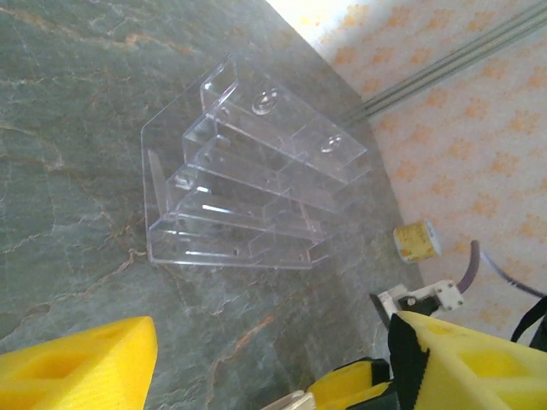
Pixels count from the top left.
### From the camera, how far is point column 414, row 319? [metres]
0.083 m

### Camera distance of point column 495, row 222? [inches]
27.0 in

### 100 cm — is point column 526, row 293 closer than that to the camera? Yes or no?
Yes

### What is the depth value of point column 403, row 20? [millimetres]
669 mm

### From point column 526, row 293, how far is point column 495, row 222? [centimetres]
14.4 cm

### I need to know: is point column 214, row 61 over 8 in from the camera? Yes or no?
Yes

